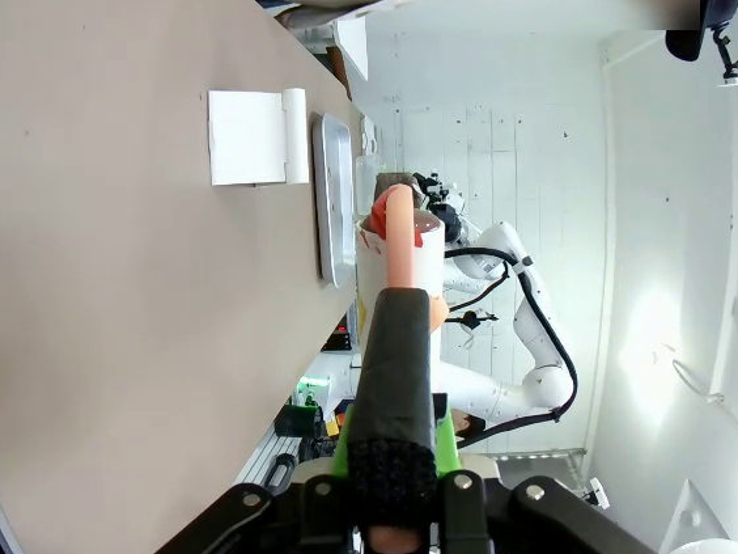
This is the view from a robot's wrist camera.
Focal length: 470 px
> What's the range from the camera to point (370, 93)? [meters] A rough figure will do.
3.8m
> Depth reading at point (402, 36)? [meters] A rough figure will do.
3.6m
> Which would the camera see as farther away: point (681, 89) or point (46, 373)?
point (681, 89)
> Is point (620, 519) nearer than 1.6m to the camera or not? True or false?
false
> What depth would a depth sensor at the camera report for point (88, 71)? [meters] A rough figure will do.
0.3m
> Distance of point (620, 519) relative to point (681, 89)? [meters] A rough figure will do.
3.1m
